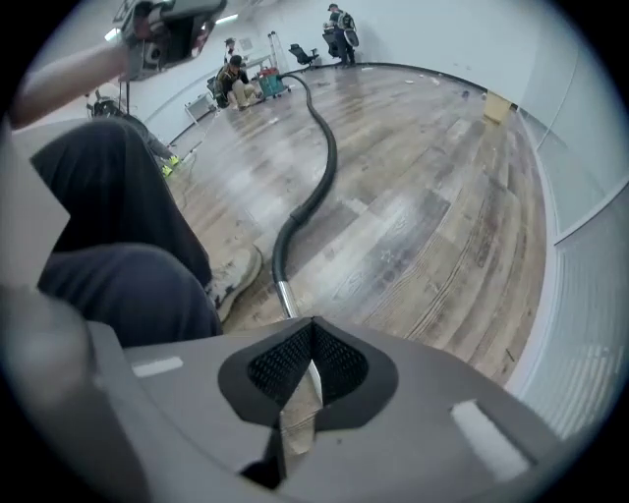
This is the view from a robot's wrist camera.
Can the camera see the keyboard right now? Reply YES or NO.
NO

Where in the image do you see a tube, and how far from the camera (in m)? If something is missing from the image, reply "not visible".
column 284, row 295, 0.370 m

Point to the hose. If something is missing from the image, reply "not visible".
column 328, row 174

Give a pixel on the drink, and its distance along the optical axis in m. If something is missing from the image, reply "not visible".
not visible

